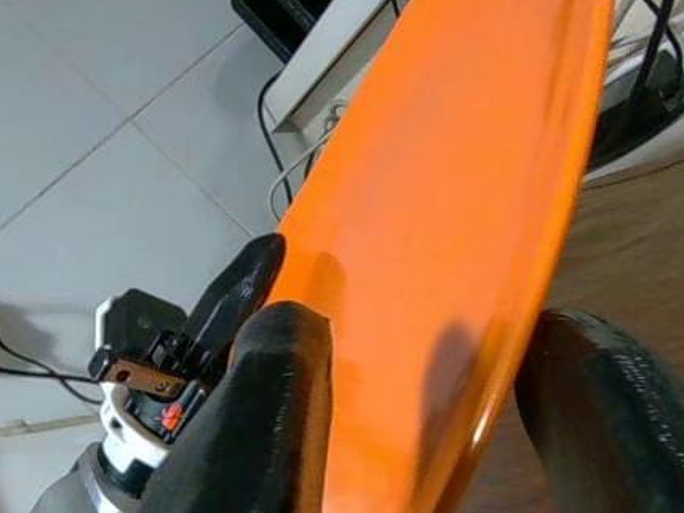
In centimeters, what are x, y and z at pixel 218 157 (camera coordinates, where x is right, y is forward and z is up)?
(-16.1, 85.0, 12.9)

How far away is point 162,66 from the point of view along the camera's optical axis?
0.848 metres

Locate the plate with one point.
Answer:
(473, 176)

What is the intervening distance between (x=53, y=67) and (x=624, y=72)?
0.654 m

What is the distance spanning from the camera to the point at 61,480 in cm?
33.3

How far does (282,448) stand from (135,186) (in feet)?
2.584

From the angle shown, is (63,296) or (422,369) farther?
(63,296)

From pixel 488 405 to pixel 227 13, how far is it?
90.5 cm

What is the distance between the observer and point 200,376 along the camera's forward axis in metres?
0.299

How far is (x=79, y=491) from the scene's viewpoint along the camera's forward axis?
318 mm

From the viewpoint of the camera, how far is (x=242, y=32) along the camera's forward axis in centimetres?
90.0

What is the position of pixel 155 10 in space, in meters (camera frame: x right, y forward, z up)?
(-0.243, 0.861, 0.322)

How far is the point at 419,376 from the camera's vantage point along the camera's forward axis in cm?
13.6

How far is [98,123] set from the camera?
804 mm

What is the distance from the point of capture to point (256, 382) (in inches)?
2.83

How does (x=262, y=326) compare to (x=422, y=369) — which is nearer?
(x=262, y=326)

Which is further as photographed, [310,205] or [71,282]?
[71,282]

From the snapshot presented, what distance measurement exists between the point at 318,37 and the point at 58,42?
34.3 centimetres
